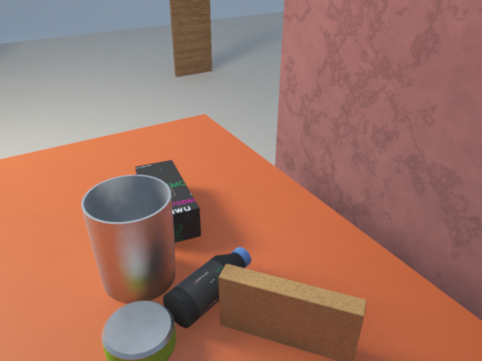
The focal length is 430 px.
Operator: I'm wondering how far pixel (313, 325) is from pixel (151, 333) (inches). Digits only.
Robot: 7.4
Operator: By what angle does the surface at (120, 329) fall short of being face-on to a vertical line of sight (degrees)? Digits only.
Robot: 0
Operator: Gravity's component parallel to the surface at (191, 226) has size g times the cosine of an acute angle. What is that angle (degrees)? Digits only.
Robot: 0
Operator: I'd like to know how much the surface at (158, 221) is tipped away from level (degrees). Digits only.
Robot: 90
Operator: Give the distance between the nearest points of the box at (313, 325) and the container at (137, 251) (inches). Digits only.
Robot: 3.5
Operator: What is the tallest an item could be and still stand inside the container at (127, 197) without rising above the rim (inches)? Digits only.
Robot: 5.4
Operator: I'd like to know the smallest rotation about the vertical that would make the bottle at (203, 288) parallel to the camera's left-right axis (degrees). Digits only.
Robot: 51
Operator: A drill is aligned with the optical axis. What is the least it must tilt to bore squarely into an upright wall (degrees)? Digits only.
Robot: 32
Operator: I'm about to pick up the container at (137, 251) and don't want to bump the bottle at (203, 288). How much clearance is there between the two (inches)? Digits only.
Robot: 1.1
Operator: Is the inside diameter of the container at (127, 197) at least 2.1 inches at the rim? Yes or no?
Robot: Yes.
